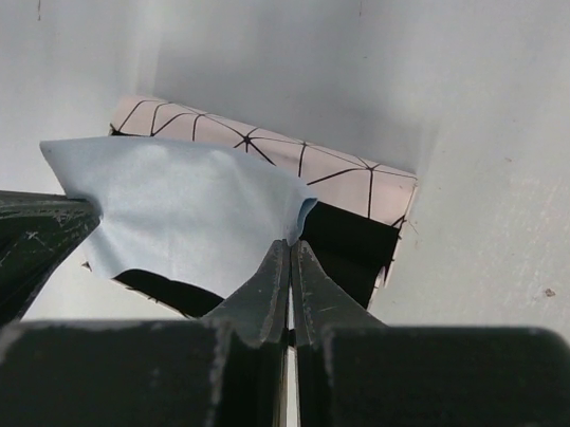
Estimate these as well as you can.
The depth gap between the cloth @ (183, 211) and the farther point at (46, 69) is 4in.
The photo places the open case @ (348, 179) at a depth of 7in.
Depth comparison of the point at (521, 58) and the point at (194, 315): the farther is the point at (194, 315).
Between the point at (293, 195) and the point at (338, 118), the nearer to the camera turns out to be the point at (293, 195).
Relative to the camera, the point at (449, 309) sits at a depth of 8in.
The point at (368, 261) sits 8in from the camera.
